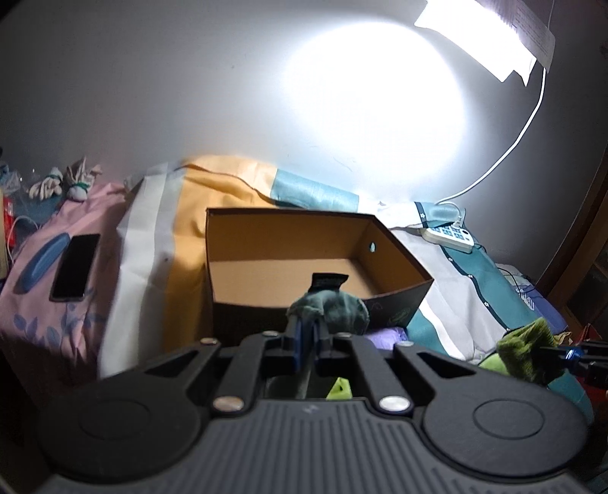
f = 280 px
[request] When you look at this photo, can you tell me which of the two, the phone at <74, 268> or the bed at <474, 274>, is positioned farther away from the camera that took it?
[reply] the bed
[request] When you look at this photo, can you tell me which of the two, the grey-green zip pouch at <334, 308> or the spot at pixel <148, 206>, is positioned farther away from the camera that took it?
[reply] the spot at pixel <148, 206>
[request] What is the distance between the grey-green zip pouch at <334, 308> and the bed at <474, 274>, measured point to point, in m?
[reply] 0.649 m
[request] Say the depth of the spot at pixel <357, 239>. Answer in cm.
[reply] 57.7 cm
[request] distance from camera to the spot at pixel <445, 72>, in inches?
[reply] 24.0 in
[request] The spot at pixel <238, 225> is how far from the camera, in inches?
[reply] 18.2 in
